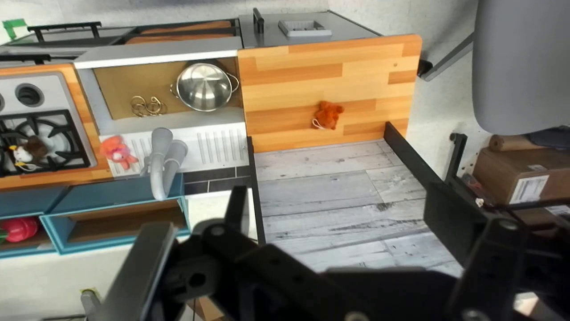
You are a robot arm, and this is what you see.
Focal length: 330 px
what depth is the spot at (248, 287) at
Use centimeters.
9 cm
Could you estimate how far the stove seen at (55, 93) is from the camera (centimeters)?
65 cm
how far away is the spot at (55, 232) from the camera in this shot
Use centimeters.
63 cm
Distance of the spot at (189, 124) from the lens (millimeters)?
740 mm
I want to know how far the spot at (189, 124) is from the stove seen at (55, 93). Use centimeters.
26 cm
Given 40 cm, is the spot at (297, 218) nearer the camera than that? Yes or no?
no
